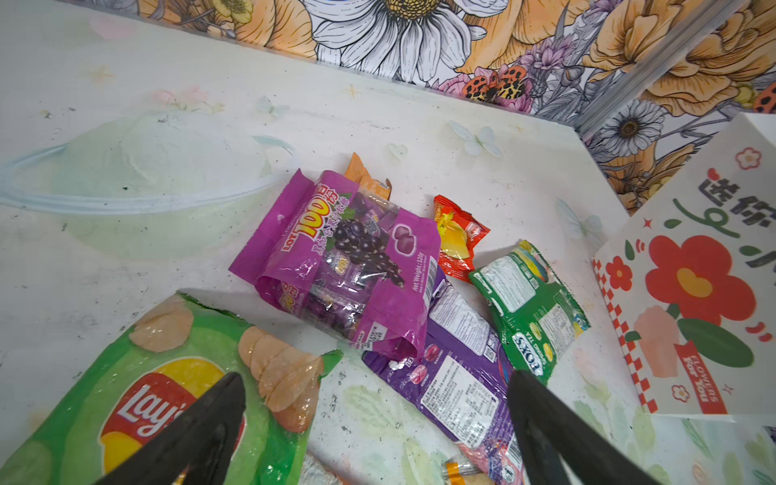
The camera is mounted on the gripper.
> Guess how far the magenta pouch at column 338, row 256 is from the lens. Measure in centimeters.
Approx. 23.3 cm
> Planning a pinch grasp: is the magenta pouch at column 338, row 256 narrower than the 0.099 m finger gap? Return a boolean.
False
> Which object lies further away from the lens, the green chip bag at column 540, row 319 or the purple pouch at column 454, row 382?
The green chip bag
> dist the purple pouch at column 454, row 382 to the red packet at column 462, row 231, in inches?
Approx. 6.8 in
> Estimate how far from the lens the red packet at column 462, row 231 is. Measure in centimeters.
Approx. 35.8 cm
